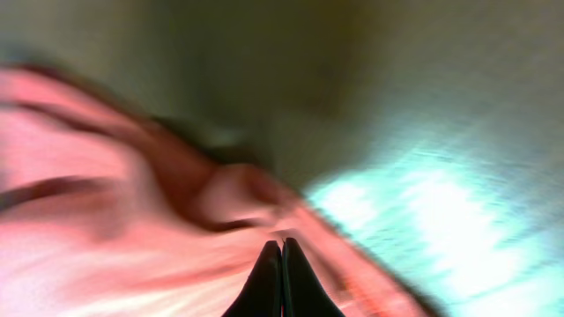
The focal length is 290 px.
- Compute the depth of the surface at (230, 112) in camera coordinates. In mm, please. Digits only.
= 100
- Say the depth of the surface at (277, 76). In mm, please. Digits only.
= 91
- The surface at (394, 98) — depth in mm? Digits only.
= 88
- Tell me the distance from the viewpoint to the surface at (166, 62). In mm, please. Digits only.
= 96
